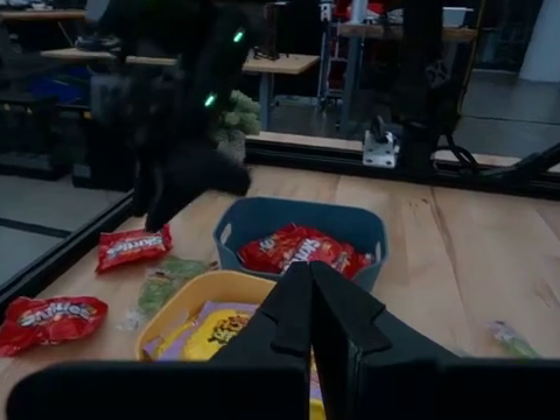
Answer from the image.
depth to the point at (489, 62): 5.17 meters
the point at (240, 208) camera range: 0.40 meters
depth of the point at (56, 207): 2.17 meters
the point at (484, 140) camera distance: 3.29 meters
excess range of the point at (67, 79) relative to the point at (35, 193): 0.47 meters
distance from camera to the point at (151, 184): 0.36 meters
